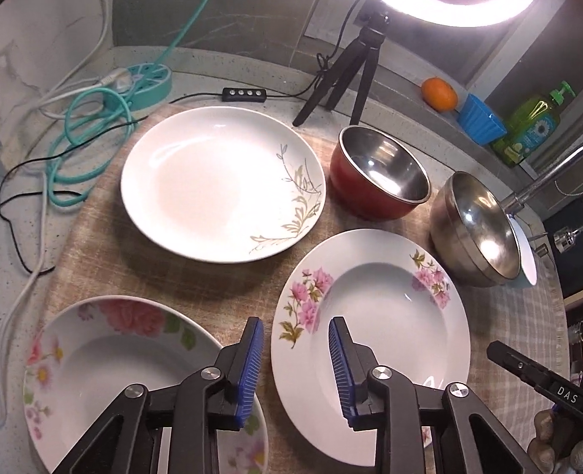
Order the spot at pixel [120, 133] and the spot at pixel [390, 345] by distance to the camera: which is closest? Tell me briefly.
The spot at pixel [390, 345] sits closer.
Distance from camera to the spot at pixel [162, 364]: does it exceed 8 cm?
Yes.
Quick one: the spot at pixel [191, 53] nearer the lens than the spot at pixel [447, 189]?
No.
